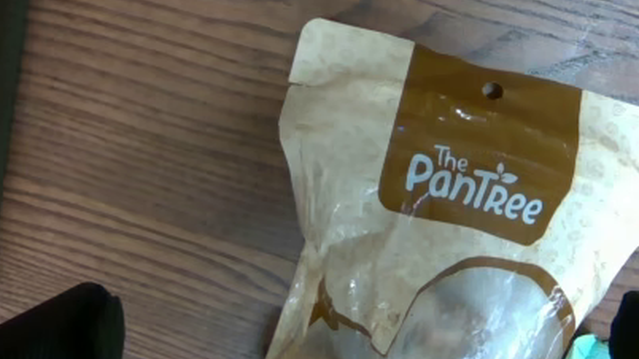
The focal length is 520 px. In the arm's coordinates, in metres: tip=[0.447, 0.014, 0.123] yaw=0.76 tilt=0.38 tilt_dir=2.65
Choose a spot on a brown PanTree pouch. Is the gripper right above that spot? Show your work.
Brown PanTree pouch: at (480, 173)
Going straight down, the gripper lands at: (389, 207)
Gap right in the picture ≈ 0.032 m
Gap up in the picture ≈ 0.012 m
Picture right, in the arm's axes = (cos(yaw), sin(yaw)) = (cos(0.76), sin(0.76)) = (0.725, 0.689)
Picture up, in the arm's axes = (-sin(yaw), cos(yaw)) = (-0.689, 0.725)
Move = gap right · picture right + gap up · picture up = 0.032 · (0.725, 0.689) + 0.012 · (-0.689, 0.725) = (0.015, 0.031) m
New position = tip + move = (0.447, 0.014) + (0.015, 0.031) = (0.462, 0.045) m
Length of the move = √(0.015² + 0.031²) = 0.034 m
Lined up (within 0.02 m)? 0.034 ≥ 0.02, so no
